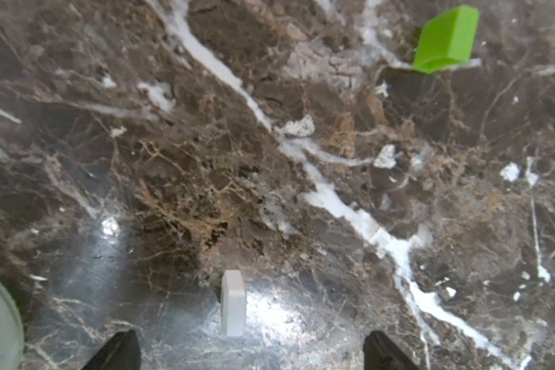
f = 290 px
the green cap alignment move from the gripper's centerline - right: 6.9 cm and up: 8.6 cm
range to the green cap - 10.0 cm
